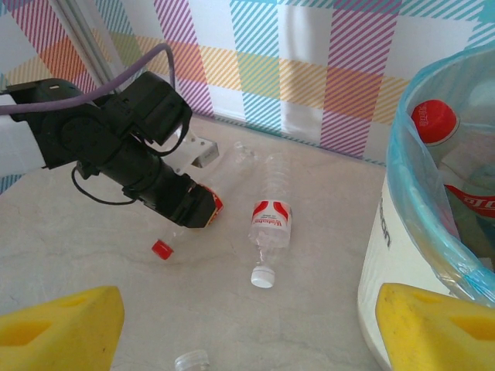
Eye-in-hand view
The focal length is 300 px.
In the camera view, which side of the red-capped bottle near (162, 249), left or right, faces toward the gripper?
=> Right.
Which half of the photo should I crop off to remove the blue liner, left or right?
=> Right.
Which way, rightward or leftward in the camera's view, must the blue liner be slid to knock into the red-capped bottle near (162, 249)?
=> Leftward.
